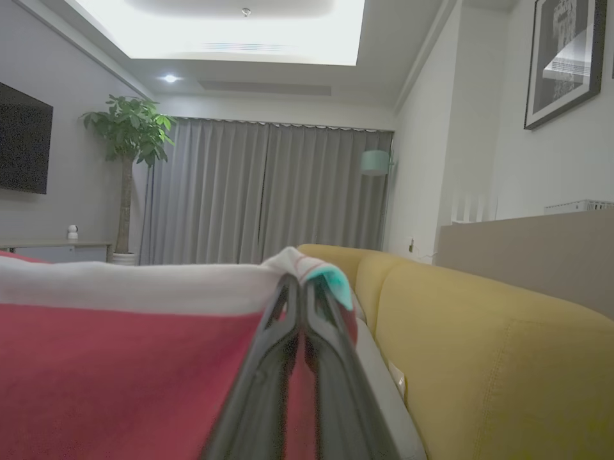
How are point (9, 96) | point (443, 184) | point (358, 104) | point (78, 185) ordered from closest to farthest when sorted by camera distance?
point (443, 184) → point (9, 96) → point (78, 185) → point (358, 104)

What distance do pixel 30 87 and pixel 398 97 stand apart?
11.210ft

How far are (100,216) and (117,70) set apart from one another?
155.0 centimetres

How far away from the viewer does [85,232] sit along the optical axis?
3.04 meters

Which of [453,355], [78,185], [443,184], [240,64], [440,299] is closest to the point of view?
[453,355]

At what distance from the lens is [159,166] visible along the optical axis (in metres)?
4.05

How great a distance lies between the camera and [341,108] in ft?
12.84

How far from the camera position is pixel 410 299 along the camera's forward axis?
3.481 feet

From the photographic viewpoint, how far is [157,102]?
152.04 inches

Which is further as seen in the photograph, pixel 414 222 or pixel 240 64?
pixel 240 64

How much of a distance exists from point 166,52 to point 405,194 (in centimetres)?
270.8

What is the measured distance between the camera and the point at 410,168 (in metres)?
2.71

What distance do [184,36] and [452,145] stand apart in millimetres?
2638

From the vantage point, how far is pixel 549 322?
542 mm

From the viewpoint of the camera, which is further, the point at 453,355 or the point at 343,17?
the point at 343,17

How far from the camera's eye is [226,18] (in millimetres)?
2731

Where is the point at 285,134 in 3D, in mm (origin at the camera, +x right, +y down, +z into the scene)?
(-264, -1163, 3963)

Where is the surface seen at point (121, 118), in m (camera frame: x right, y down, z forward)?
(-1.807, -1.085, 3.088)

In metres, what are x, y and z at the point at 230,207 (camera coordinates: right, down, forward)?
(-0.953, -0.278, 3.950)

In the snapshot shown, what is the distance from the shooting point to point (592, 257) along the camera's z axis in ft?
2.34

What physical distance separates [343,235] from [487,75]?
7.449 ft

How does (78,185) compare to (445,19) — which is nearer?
(445,19)

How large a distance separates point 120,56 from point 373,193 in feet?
10.03
